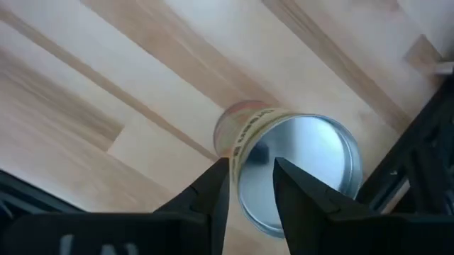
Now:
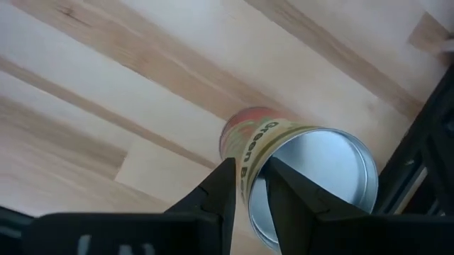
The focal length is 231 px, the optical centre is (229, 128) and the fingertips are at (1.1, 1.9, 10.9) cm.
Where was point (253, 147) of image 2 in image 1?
[247, 129]
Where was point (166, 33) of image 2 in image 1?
[178, 16]
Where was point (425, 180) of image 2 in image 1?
[406, 194]
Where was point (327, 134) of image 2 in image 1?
[317, 121]
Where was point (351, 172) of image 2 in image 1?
[338, 162]
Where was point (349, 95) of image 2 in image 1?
[344, 101]
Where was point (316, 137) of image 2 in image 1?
[306, 122]
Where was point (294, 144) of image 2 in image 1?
[286, 129]
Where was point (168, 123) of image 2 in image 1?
[167, 103]
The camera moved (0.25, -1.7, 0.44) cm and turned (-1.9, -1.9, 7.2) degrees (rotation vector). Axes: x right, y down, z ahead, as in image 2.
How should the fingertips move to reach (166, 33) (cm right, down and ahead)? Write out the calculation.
In image 1: (178, 16)
Lens distortion: small
With the camera's turn undone = (178, 16) rotated by (1.9, 1.9, -7.2) degrees = (171, 14)
Shift in y = 14 − 33 = -19 px
Pixels from centre = 14 − 128 = -114 px
Depth = (focal length × move down − pixels from centre × move ahead) ÷ shift = (231 × (-1.7) − (-114) × 0.44) ÷ (-19) = (-392.7 − (-50.16)) ÷ (-19) = -342.54 ÷ (-19) = 18.0 cm
Right of the camera = (x − centre x) × depth ÷ focal length = (166 − 229) × 18.0 ÷ 231 = -4.9 cm
Down from the camera = (y − centre y) × depth ÷ focal length = (33 − 128) × 18.0 ÷ 231 = -7.4 cm
Offset = (right, down, depth) − fingertips = (-4.9, -7.4, 18.0) − (1.1, 1.9, 10.9) = (-6.0, -9.3, 7.1) cm
If I closed now, would that point be between the fingertips? no
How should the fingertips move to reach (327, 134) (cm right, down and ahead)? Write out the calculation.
In image 1: (317, 121)
Lens distortion: small
With the camera's turn undone = (317, 121) rotated by (1.9, 1.9, -7.2) degrees = (324, 102)
Shift in y = 102 − 134 = -32 px
Pixels from centre = 102 − 128 = -26 px
Depth = (focal length × move down − pixels from centre × move ahead) ÷ shift = (231 × (-1.7) − (-26) × 0.44) ÷ (-32) = (-392.7 − (-11.44)) ÷ (-32) = -381.26 ÷ (-32) = 11.9 cm
Right of the camera = (x − centre x) × depth ÷ focal length = (327 − 229) × 11.9 ÷ 231 = 5.0 cm
Down from the camera = (y − centre y) × depth ÷ focal length = (134 − 128) × 11.9 ÷ 231 = 0.3 cm
Offset = (right, down, depth) − fingertips = (5.0, 0.3, 11.9) − (1.1, 1.9, 10.9) = (3.9, -1.6, 1.0) cm
If I closed now, would that point be between the fingertips? maybe
